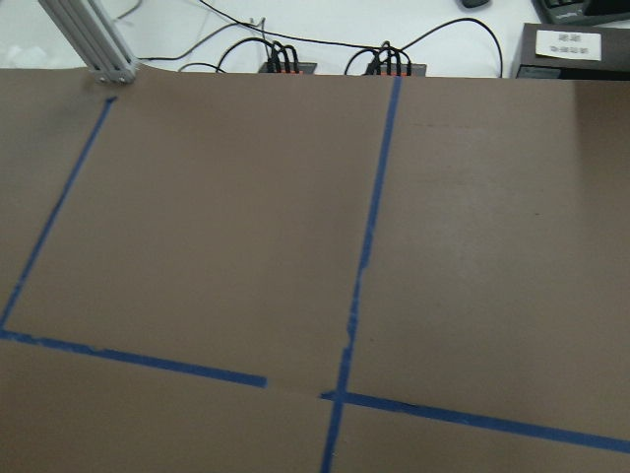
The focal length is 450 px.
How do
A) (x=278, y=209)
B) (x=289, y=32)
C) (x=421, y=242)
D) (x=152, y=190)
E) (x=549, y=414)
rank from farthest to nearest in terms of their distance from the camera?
1. (x=289, y=32)
2. (x=152, y=190)
3. (x=278, y=209)
4. (x=421, y=242)
5. (x=549, y=414)

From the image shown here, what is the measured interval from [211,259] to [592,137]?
44.7 centimetres

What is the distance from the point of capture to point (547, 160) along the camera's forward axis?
0.503 m

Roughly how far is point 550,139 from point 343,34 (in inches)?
16.30

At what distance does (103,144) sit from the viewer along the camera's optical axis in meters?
0.616

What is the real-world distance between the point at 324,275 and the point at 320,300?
1.08 inches

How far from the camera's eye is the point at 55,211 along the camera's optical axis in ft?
1.894

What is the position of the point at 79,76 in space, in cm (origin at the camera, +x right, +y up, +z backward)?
(-35.8, 24.0, -68.6)

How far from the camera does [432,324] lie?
443 millimetres

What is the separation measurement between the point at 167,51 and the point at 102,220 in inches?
16.72

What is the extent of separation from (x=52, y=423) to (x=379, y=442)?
0.326 m

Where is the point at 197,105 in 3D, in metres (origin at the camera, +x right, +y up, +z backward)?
(-0.162, 0.176, -0.621)

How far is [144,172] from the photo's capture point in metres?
0.582

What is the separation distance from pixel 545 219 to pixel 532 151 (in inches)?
3.41

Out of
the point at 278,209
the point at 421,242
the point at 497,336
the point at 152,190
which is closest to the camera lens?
the point at 497,336

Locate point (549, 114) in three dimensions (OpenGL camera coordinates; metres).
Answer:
(0.271, 0.140, -0.528)

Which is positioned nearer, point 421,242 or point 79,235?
point 421,242

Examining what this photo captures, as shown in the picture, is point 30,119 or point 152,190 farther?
point 30,119

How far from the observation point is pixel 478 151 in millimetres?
521

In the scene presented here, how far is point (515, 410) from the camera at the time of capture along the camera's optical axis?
0.399 m

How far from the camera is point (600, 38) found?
610 millimetres

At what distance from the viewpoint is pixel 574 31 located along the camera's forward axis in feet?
2.049

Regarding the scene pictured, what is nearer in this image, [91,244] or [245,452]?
[245,452]
